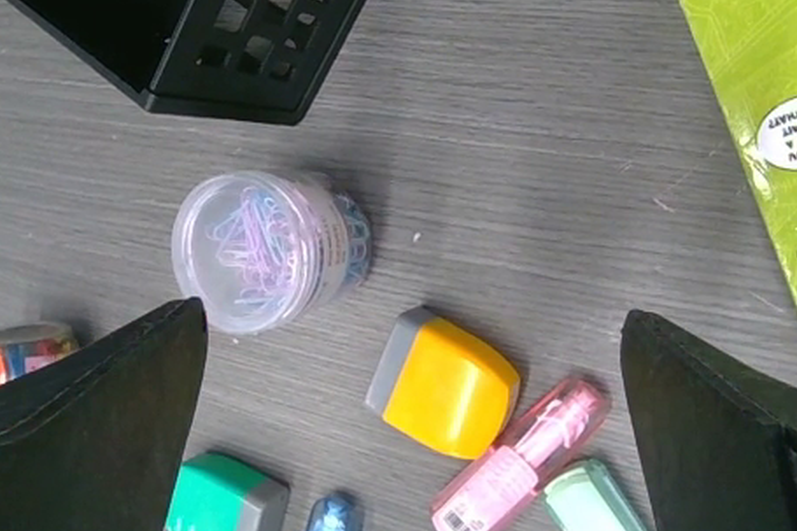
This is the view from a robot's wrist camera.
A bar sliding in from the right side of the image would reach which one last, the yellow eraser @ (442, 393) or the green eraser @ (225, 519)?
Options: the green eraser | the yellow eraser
the green eraser
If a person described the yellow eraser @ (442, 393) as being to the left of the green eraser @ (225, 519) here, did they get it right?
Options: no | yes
no
